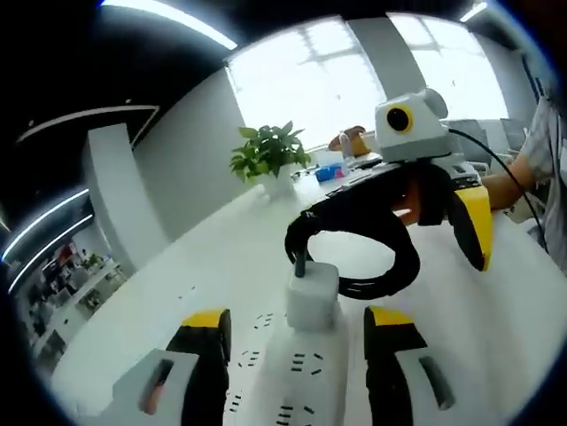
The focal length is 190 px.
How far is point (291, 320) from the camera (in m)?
0.135
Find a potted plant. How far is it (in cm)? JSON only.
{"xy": [268, 156], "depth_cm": 72.4}
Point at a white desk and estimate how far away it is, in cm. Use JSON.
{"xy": [208, 266], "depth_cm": 40.4}
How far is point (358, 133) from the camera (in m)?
1.230
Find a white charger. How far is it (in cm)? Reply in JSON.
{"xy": [312, 297], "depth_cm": 12.1}
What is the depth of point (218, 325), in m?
0.084
